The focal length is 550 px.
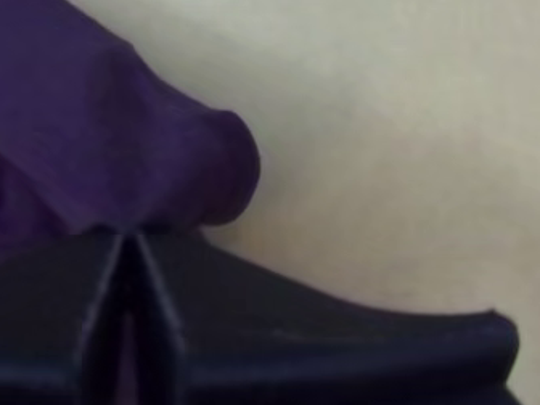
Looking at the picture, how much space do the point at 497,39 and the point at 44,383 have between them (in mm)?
242

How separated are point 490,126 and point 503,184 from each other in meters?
0.025

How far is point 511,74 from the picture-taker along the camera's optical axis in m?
0.227

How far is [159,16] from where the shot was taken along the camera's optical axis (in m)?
0.247

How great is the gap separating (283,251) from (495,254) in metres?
0.089

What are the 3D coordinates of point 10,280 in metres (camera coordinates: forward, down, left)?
(0.065, 0.011, 0.032)

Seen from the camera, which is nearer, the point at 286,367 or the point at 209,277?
the point at 286,367

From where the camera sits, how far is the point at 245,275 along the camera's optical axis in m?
0.075

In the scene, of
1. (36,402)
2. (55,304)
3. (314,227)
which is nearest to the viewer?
(36,402)

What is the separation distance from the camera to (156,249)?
3.26 inches

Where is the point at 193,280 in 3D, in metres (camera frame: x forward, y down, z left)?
(0.070, 0.010, 0.009)

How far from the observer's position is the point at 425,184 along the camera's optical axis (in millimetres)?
223

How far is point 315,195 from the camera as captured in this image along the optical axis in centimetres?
22.7

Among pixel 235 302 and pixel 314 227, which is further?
pixel 314 227

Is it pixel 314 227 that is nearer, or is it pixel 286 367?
pixel 286 367

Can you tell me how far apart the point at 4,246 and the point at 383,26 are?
0.185 meters

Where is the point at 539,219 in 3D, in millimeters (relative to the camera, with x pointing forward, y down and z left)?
(216, 12, -115)

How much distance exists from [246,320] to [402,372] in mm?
18

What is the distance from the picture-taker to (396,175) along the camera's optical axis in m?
0.225

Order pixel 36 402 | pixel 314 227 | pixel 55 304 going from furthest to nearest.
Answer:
1. pixel 314 227
2. pixel 55 304
3. pixel 36 402

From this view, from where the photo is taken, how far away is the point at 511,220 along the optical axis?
0.712 feet

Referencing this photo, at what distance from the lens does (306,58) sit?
237mm

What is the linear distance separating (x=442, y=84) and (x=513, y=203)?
6.0cm
